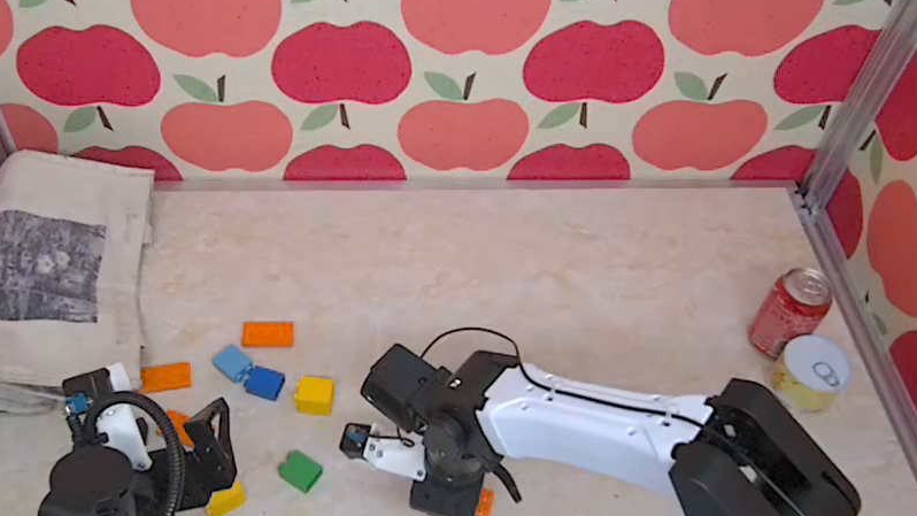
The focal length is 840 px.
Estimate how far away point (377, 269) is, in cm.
114.7
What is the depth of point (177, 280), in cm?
113.4
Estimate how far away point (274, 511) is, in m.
0.921
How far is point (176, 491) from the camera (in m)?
0.592
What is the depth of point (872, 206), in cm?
114.6
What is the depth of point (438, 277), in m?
1.136
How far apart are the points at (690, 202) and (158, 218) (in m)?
0.772
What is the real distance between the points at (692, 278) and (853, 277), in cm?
25.7
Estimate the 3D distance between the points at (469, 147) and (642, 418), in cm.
72.2
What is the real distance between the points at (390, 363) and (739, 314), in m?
0.573
